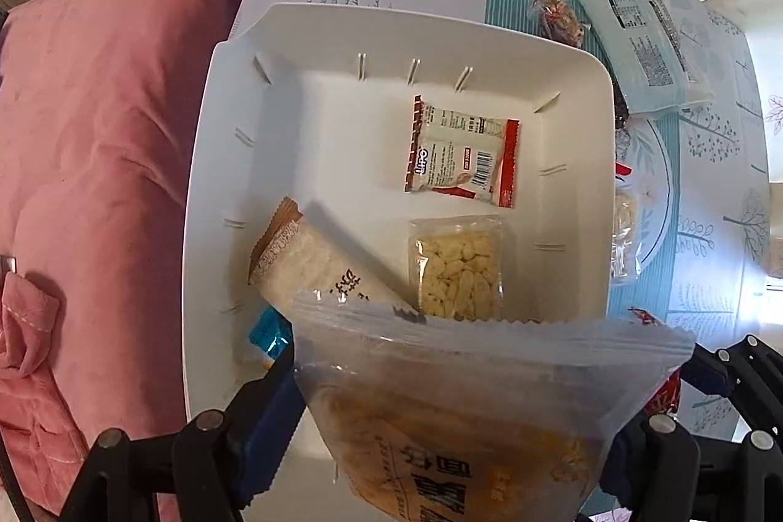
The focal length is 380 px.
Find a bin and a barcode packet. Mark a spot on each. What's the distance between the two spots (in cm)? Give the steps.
Bin: at (582, 88), depth ≈ 23.2 cm
Barcode packet: at (462, 158), depth ≈ 26.6 cm
Difference across the image ≈ 9.4 cm
Depth difference = 26.6 - 23.2 = 3.4 cm
Distance = √(difference across the image² + depth difference²) = √(9.4² + 3.4²) = 10.0 cm
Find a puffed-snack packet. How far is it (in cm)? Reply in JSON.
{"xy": [459, 266], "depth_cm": 25.2}
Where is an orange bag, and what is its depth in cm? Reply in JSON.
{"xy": [466, 453], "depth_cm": 7.7}
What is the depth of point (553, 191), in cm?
28.2
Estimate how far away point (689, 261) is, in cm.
33.4
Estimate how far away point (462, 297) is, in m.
0.253
